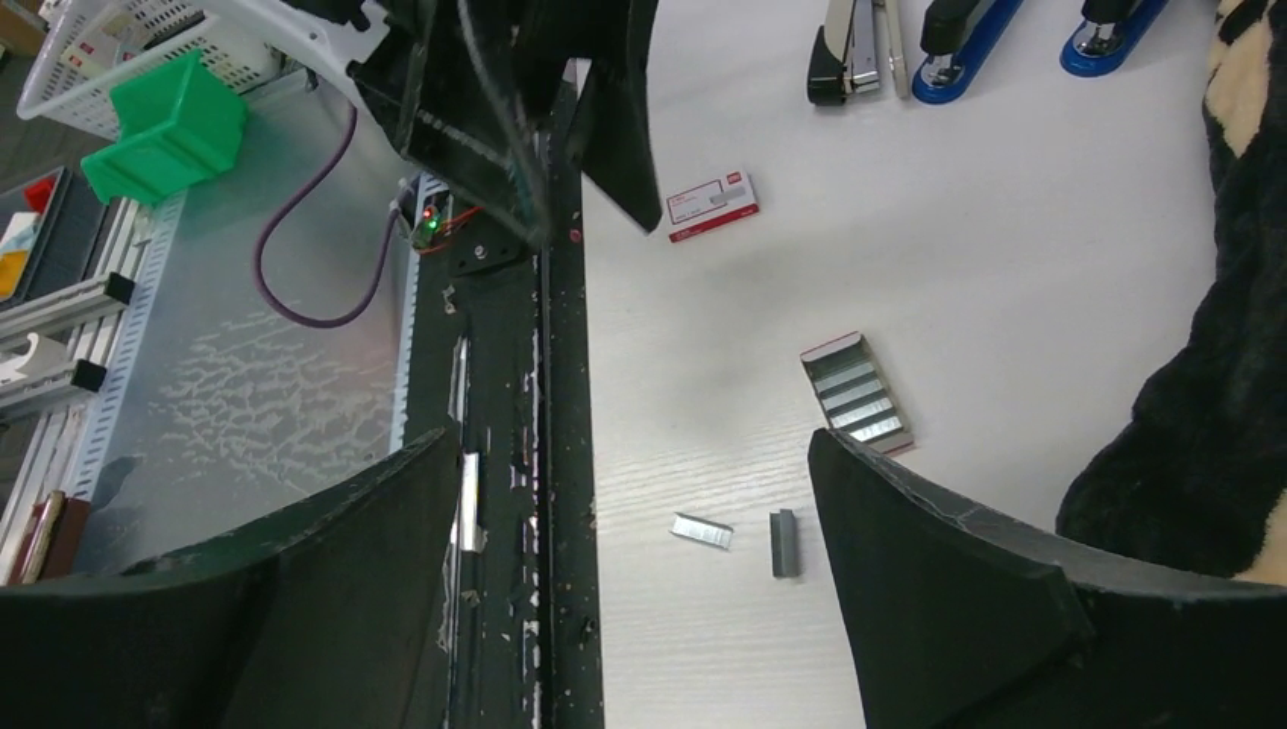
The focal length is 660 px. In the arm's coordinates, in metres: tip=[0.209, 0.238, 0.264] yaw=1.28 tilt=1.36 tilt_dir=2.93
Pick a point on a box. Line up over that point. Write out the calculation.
Box: at (717, 201)
Spot straight below the gripper: (784, 587)
Error right in the picture ≈ -0.023 m
Error up in the picture ≈ 0.269 m
Picture right, in the arm's axes = (cos(yaw), sin(yaw)) = (cos(1.28), sin(1.28)) = (0.287, 0.958)
Picture up, in the arm's axes = (-sin(yaw), cos(yaw)) = (-0.958, 0.287)
Move = error right × picture right + error up × picture up = -0.023 × (0.287, 0.958) + 0.269 × (-0.958, 0.287) = (-0.264, 0.055) m
Goal = tip + move = (0.209, 0.238) + (-0.264, 0.055) = (-0.055, 0.293) m
Length of the move = √((-0.264)² + 0.055²) = 0.270 m
Lined up before moving (within 0.02 m)? 0.270 ≥ 0.02, so no
